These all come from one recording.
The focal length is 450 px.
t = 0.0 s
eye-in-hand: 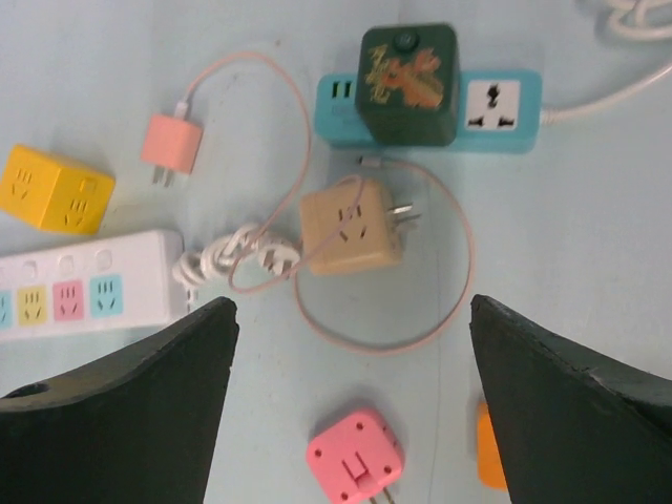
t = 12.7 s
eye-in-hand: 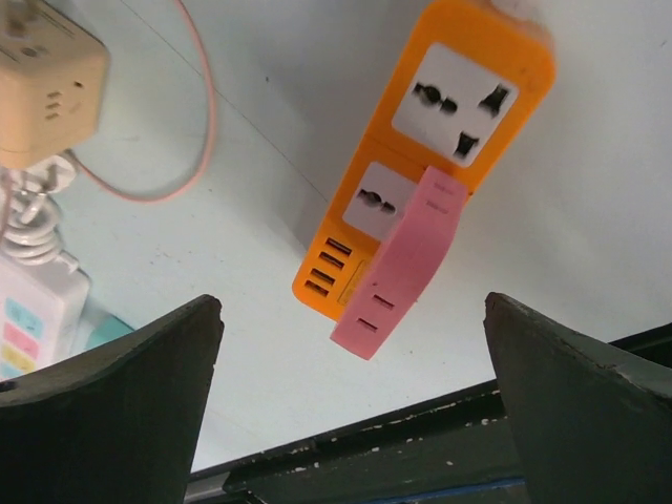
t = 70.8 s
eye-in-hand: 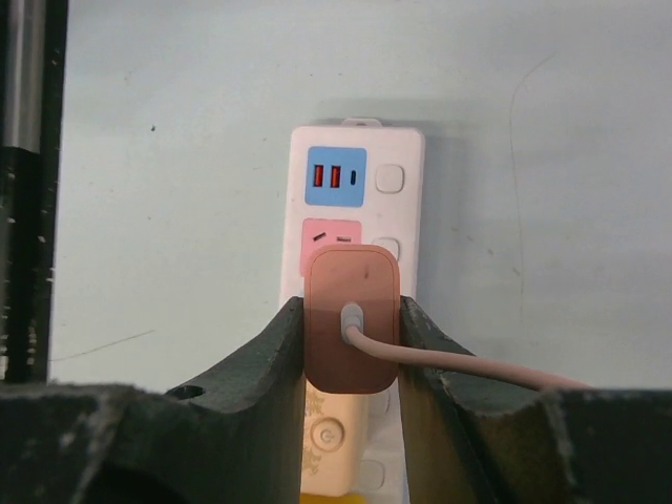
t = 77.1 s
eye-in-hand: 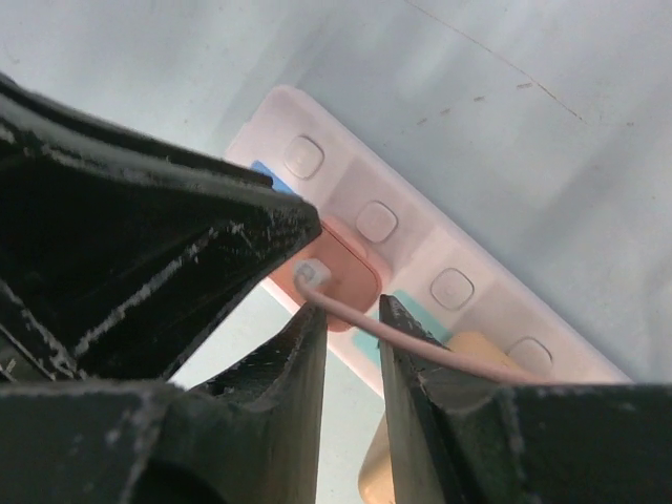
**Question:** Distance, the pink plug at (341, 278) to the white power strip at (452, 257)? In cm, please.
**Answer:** 5.7 cm

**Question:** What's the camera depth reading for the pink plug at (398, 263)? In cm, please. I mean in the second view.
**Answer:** 13.3 cm

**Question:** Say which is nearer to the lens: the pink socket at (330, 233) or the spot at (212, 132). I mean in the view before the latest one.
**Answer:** the pink socket at (330, 233)

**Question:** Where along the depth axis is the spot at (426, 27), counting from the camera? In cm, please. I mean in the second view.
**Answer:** 14.5 cm

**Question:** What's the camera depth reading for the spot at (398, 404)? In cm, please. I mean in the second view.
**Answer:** 31.4 cm

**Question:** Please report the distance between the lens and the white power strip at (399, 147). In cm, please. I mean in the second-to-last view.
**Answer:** 25.8 cm

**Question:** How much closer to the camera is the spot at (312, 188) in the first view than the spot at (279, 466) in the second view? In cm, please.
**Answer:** 6.8 cm

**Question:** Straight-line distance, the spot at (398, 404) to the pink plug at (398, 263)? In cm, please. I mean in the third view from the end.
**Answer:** 21.0 cm

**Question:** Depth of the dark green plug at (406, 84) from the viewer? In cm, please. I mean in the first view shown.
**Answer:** 25.5 cm

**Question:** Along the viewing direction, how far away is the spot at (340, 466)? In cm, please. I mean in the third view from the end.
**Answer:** 38.8 cm

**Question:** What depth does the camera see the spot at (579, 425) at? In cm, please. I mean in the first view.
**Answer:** 7.6 cm

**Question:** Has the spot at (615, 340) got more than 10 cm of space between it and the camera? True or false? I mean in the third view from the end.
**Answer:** true

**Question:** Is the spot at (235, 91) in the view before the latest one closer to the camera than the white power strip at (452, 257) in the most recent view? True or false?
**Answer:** false

